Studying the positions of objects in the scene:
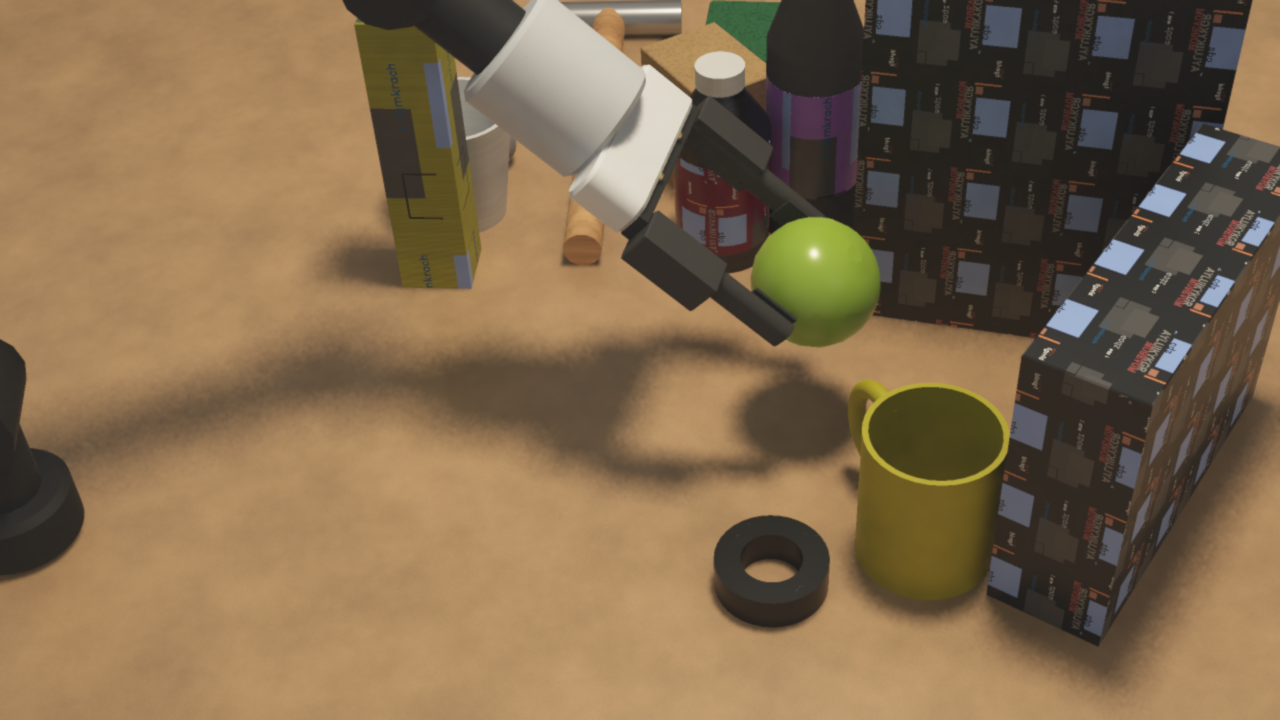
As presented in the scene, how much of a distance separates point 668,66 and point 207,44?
427 millimetres

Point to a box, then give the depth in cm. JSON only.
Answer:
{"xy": [421, 155], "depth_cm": 97.0}

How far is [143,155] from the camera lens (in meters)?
1.167

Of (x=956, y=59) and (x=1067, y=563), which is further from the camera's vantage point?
(x=956, y=59)

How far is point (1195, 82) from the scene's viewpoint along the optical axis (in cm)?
83.9

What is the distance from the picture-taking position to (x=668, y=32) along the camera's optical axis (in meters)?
1.244

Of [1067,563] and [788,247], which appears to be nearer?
[1067,563]

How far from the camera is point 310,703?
2.635 ft

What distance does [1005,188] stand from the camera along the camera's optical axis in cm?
91.2

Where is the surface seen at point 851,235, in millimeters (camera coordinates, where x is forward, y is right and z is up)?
(859, 111, 66)

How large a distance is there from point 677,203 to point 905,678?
356 millimetres

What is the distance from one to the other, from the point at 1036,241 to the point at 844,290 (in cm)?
15.2

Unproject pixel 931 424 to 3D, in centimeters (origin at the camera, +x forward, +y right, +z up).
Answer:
(84.5, 15.1, -3.3)

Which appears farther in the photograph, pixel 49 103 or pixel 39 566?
pixel 49 103

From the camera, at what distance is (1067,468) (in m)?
0.747

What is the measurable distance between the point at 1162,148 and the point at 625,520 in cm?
34.9

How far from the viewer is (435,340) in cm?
100.2

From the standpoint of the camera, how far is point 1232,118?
1138 millimetres
